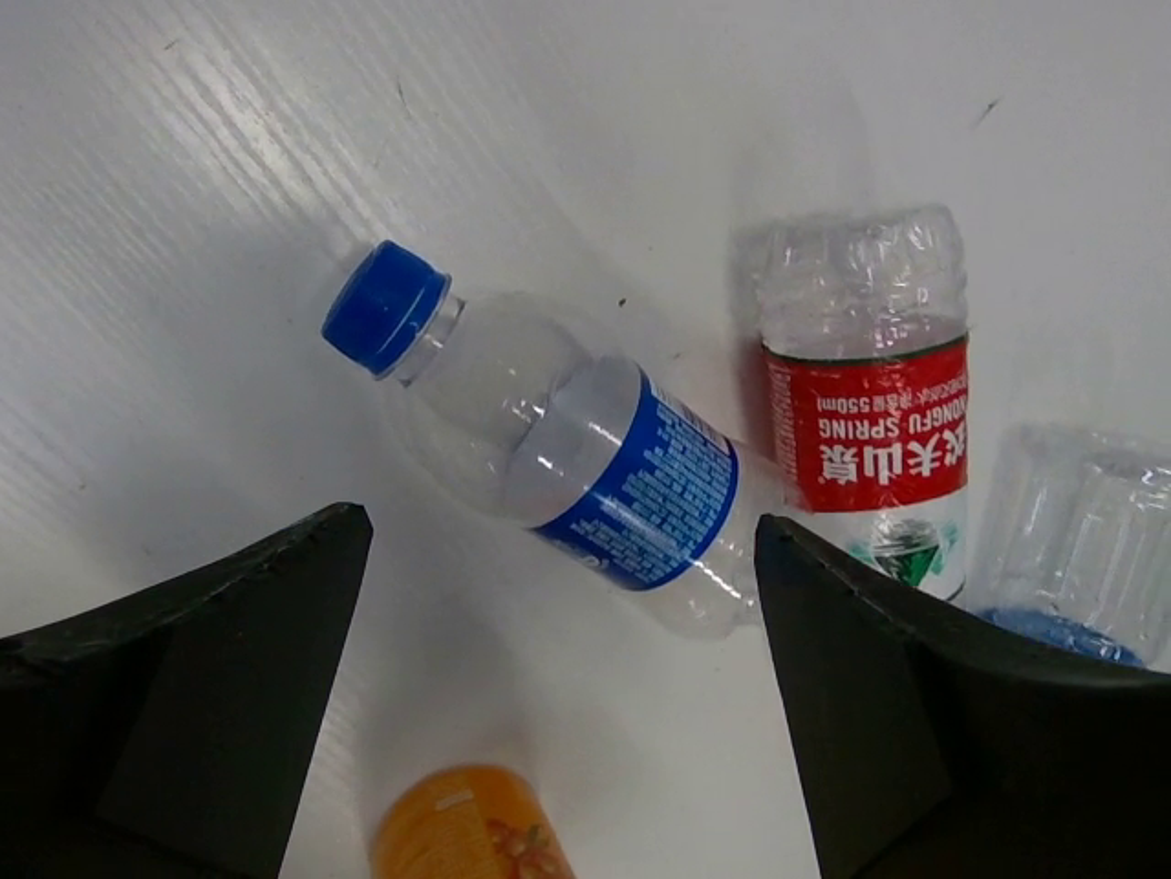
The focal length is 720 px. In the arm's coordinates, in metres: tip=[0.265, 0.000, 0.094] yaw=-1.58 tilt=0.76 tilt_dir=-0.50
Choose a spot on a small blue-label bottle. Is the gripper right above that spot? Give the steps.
Small blue-label bottle: at (568, 458)
Where the gripper would land: (457, 443)
Offset right in the picture: about 0.016 m
Offset up in the picture: about 0.006 m, after correcting for the viewing angle (in raw pixels, the point is below the landing spot)
Picture right, in the arm's axes = (cos(yaw), sin(yaw)) = (cos(-1.58), sin(-1.58)) = (-0.009, -1.000)
Picture up, in the arm's axes = (-sin(yaw), cos(yaw)) = (1.000, -0.009)
Move = offset right * picture right + offset up * picture up = 0.016 * (-0.009, -1.000) + 0.006 * (1.000, -0.009) = (0.006, -0.016) m
Target = tip + move = (0.265, 0.000) + (0.006, -0.016) = (0.271, -0.016) m
Distance to move = sqrt(0.006^2 + (-0.016)^2) = 0.017 m
Lined up (within 0.02 m)? 0.017 < 0.02, so yes
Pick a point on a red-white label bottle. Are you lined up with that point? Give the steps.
Red-white label bottle: at (870, 412)
Where the gripper would land: (457, 443)
Offset right in the picture: about 0.110 m
Offset up in the picture: about 0.012 m
Picture right, in the arm's axes = (cos(yaw), sin(yaw)) = (cos(-1.58), sin(-1.58)) = (-0.009, -1.000)
Picture up, in the arm's axes = (-sin(yaw), cos(yaw)) = (1.000, -0.009)
Move = offset right * picture right + offset up * picture up = 0.110 * (-0.009, -1.000) + 0.012 * (1.000, -0.009) = (0.011, -0.110) m
Target = tip + move = (0.265, 0.000) + (0.011, -0.110) = (0.276, -0.110) m
Distance to move = sqrt(0.011^2 + (-0.110)^2) = 0.111 m
Lined up (within 0.02 m)? 0.111 >= 0.02, so no
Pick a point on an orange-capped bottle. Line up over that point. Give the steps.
Orange-capped bottle: at (476, 834)
Where the gripper would land: (457, 443)
Offset right in the picture: about -0.005 m, after correcting for the viewing angle (in raw pixels, the point is right of the landing spot)
Offset up in the picture: about -0.118 m
Picture right, in the arm's axes = (cos(yaw), sin(yaw)) = (cos(-1.58), sin(-1.58)) = (-0.009, -1.000)
Picture up, in the arm's axes = (-sin(yaw), cos(yaw)) = (1.000, -0.009)
Move = offset right * picture right + offset up * picture up = -0.005 * (-0.009, -1.000) + (-0.118) * (1.000, -0.009) = (-0.118, 0.006) m
Target = tip + move = (0.265, 0.000) + (-0.118, 0.006) = (0.147, 0.006) m
Distance to move = sqrt((-0.118)^2 + 0.006^2) = 0.118 m
Already lined up (within 0.02 m)? 0.118 >= 0.02, so no
